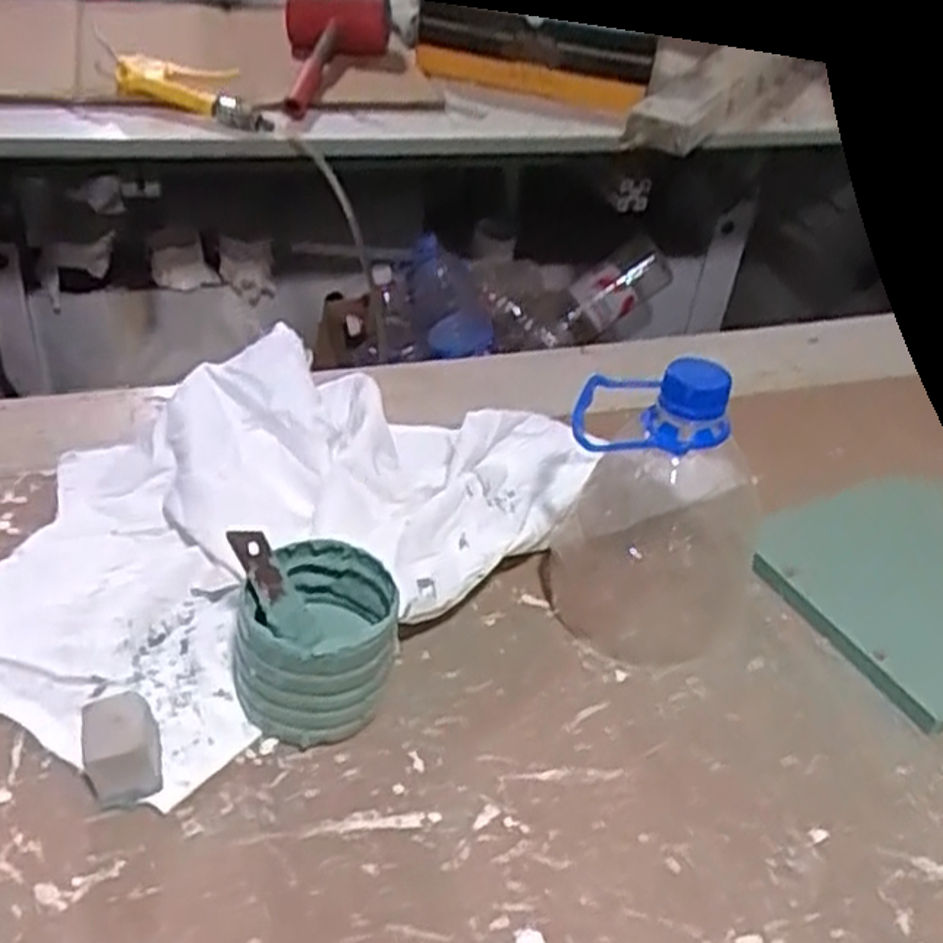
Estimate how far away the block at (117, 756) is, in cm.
39.3
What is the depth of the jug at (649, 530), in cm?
48.8
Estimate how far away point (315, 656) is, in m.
0.39
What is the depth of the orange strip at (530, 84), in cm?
99.0
